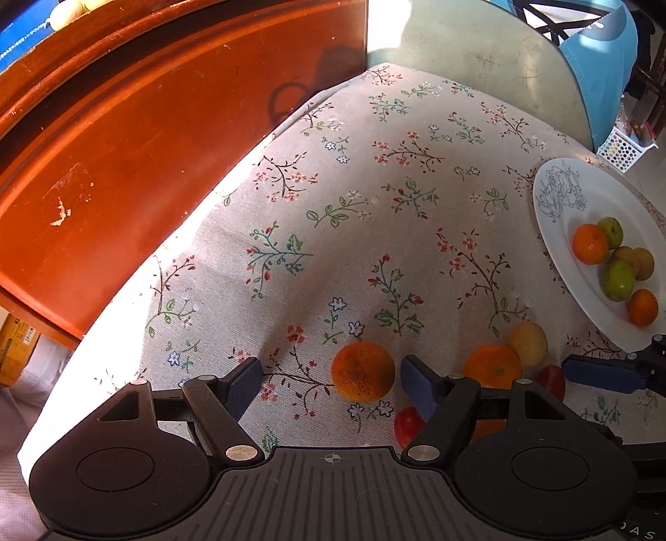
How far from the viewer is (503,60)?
24.4cm

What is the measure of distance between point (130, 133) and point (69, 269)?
97 mm

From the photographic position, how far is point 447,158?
0.791 feet

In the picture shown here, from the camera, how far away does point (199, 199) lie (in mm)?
231

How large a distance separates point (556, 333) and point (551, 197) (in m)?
0.117

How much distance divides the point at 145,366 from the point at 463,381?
0.177 meters

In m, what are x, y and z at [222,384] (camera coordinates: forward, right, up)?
(0.110, -0.043, -0.037)

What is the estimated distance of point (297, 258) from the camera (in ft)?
0.653

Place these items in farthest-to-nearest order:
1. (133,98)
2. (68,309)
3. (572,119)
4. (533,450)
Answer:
(572,119)
(68,309)
(133,98)
(533,450)

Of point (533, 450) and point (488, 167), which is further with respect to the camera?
point (488, 167)

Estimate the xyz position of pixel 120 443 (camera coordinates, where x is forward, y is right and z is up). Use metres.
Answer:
(0.053, -0.050, -0.037)

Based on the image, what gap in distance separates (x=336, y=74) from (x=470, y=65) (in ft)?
0.529

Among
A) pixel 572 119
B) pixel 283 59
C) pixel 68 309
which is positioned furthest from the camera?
pixel 572 119

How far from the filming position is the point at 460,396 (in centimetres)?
8.9

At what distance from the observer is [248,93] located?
0.696 feet

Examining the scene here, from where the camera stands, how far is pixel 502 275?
189 millimetres

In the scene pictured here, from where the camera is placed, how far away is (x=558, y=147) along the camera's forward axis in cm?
24.9

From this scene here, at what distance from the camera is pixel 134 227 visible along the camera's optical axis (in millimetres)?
187

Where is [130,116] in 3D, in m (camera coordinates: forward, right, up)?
(0.139, -0.124, 0.105)

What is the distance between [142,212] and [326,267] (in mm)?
139

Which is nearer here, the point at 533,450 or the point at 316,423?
the point at 533,450

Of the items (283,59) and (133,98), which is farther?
(283,59)
